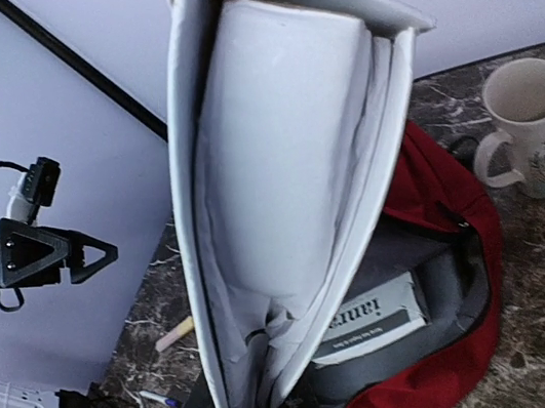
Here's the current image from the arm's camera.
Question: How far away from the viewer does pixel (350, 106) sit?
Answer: 6 centimetres.

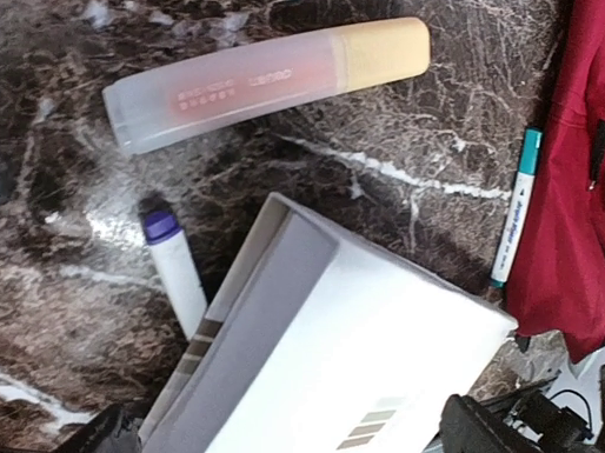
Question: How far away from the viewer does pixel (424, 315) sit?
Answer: 16 centimetres.

